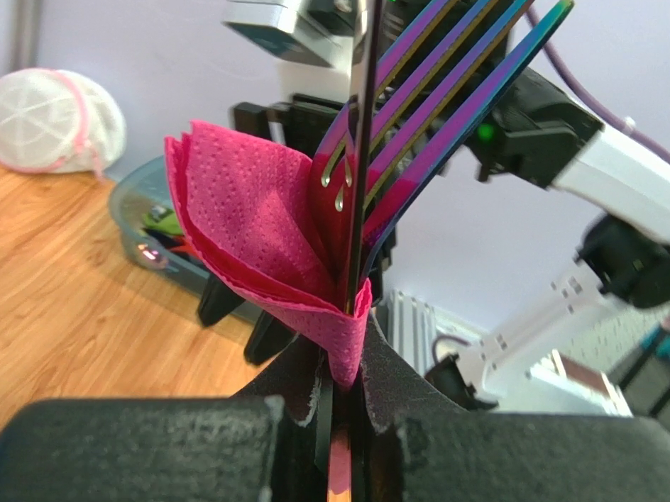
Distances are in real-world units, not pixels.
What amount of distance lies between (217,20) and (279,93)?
13.3 cm

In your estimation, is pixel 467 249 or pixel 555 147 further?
pixel 467 249

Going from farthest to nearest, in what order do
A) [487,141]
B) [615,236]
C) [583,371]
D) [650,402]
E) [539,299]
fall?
[650,402] → [583,371] → [539,299] → [615,236] → [487,141]

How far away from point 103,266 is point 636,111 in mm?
800

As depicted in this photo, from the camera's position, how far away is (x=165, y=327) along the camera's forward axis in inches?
23.64

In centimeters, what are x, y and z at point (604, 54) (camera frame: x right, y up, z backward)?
(38.1, 27.8, -63.9)

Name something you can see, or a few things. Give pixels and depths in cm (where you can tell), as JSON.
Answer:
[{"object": "utensils", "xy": [414, 88]}, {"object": "magenta paper napkin", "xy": [253, 209], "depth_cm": 9.8}]

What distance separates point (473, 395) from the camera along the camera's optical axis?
56.4cm

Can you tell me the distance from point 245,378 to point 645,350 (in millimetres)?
1301

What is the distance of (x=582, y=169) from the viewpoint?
0.334 m

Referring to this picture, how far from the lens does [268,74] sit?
71.2 centimetres

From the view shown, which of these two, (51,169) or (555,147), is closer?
(555,147)

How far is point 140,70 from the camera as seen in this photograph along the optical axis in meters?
0.733

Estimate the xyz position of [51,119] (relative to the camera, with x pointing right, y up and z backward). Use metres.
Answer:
(-0.407, 0.189, -0.667)

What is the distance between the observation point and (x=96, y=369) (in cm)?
51.8

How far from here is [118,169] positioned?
2.626 feet

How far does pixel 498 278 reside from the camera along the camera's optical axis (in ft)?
2.855

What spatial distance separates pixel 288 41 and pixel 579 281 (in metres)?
0.407
